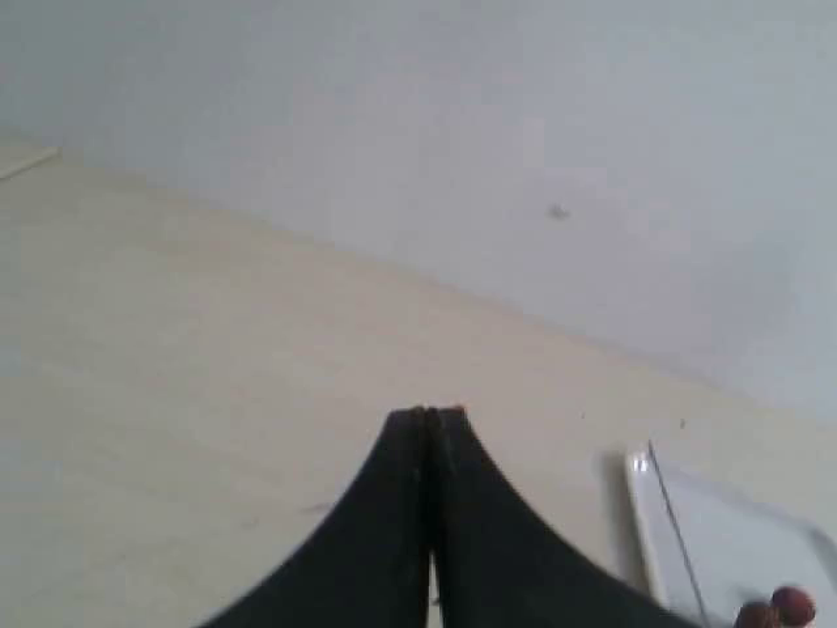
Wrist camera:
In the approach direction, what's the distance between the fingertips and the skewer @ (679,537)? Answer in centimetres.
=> approximately 28.1 cm
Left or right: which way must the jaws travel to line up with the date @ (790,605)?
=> right
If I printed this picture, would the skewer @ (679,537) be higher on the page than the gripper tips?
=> no
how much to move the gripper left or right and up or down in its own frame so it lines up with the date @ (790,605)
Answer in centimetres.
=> 24.3 cm to the right, 27.2 cm down
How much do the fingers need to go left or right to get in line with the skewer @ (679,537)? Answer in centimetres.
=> 19.1 cm to the right
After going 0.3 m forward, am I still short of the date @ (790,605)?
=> no
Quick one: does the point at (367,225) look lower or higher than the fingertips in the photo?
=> higher
